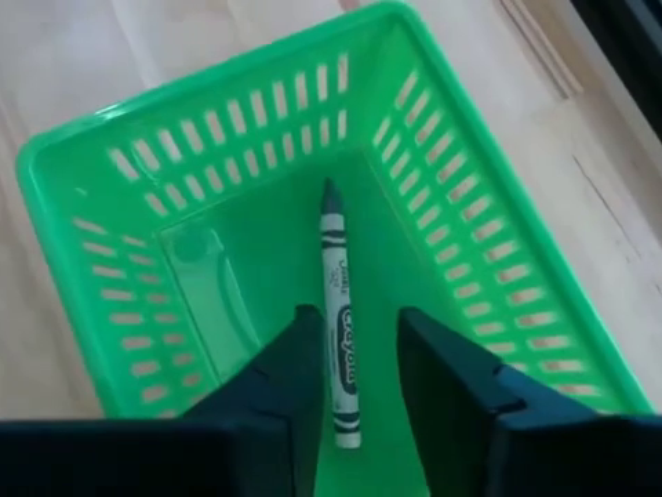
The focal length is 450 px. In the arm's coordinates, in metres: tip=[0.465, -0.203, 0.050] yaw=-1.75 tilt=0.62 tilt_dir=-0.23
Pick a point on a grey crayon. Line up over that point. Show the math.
Grey crayon: pixel (341, 332)
Where the gripper would land: (351, 336)
Error right in the image ≈ -0.004 m
Error up in the image ≈ 0.001 m
Image right, in the arm's axes = (cos(yaw), sin(yaw)) = (cos(-1.75), sin(-1.75)) = (-0.178, -0.984)
Image up, in the arm's axes = (-sin(yaw), cos(yaw)) = (0.984, -0.178)
Move = error right × image right + error up × image up = -0.004 × (-0.178, -0.984) + 0.001 × (0.984, -0.178) = (0.002, 0.004) m
New position = tip + move = (0.465, -0.203) + (0.002, 0.004) = (0.467, -0.199) m
Distance to move = √(0.002² + 0.004²) = 0.004 m
Lined up before moving (within 0.02 m)? 0.004 < 0.02, so yes
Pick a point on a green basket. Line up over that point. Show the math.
Green basket: pixel (502, 298)
Where the gripper would land: (351, 336)
Error right in the image ≈ 0.044 m
Error up in the image ≈ 0.010 m
Image right, in the arm's axes = (cos(yaw), sin(yaw)) = (cos(-1.75), sin(-1.75)) = (-0.178, -0.984)
Image up, in the arm's axes = (-sin(yaw), cos(yaw)) = (0.984, -0.178)
Move = error right × image right + error up × image up = 0.044 × (-0.178, -0.984) + 0.010 × (0.984, -0.178) = (0.002, -0.045) m
New position = tip + move = (0.465, -0.203) + (0.002, -0.045) = (0.467, -0.248) m
Distance to move = √(0.002² + (-0.045)²) = 0.045 m
Lined up before moving (within 0.02 m)? 0.045 ≥ 0.02, so no
